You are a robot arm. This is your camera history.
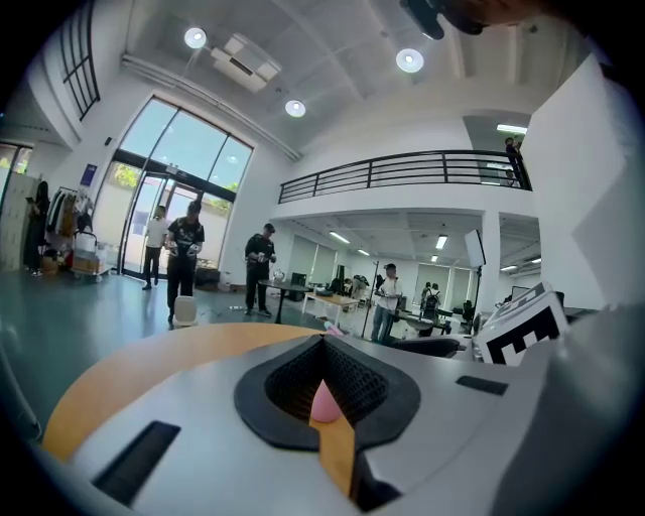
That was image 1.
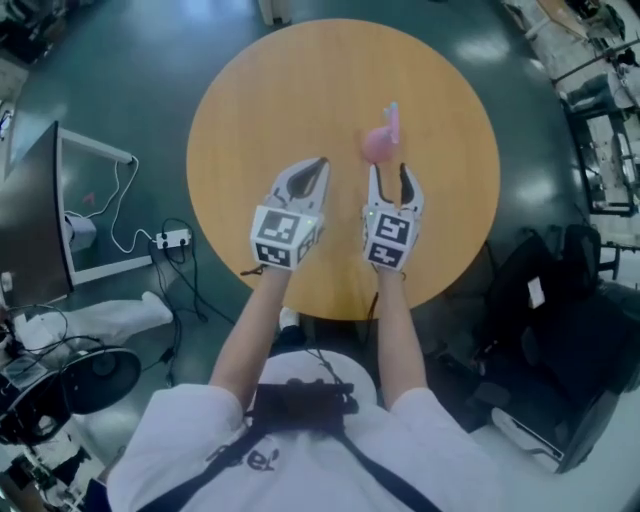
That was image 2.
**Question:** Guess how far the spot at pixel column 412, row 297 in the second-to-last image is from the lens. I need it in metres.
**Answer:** 5.1

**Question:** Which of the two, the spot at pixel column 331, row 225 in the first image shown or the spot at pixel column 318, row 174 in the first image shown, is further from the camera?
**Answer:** spot at pixel column 331, row 225 in the first image shown

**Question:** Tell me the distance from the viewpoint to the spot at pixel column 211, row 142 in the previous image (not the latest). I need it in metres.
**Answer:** 2.6

